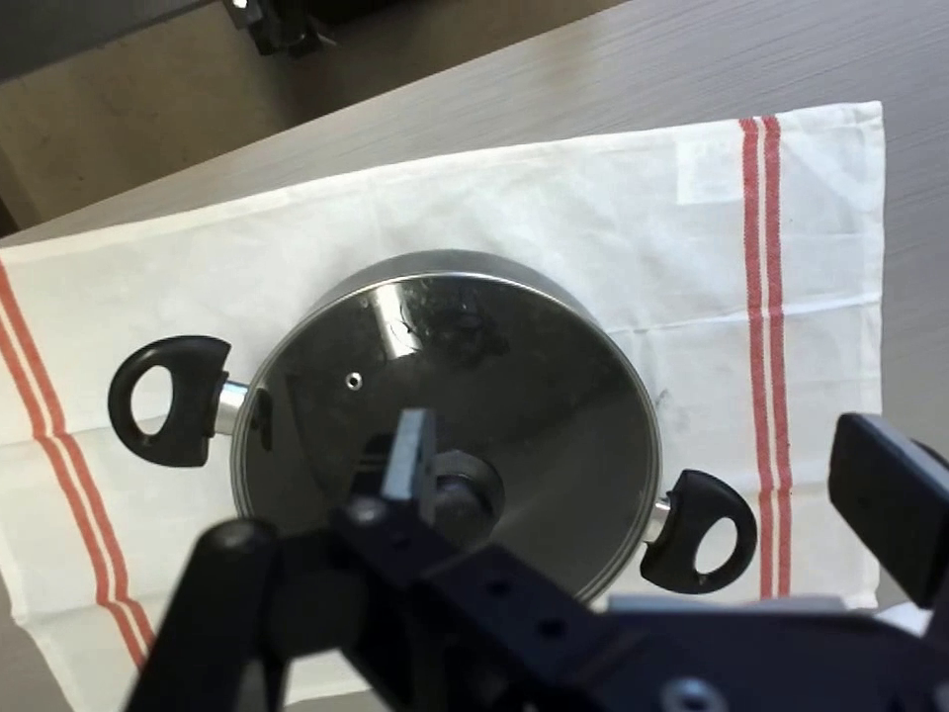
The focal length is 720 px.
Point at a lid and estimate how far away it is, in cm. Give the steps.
Location: (459, 344)
Endpoints: (257, 374), (658, 464)
Size in the image = √((658 - 257)² + (464 - 374)²) = 411 px
Physical size ≈ 23.2 cm
Distance = focal length × physical size / size in the image = 720 × 23.2 / 411 = 40.6 cm
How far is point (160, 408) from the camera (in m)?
0.479
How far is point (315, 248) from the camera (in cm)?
48.4
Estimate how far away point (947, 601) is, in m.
0.090
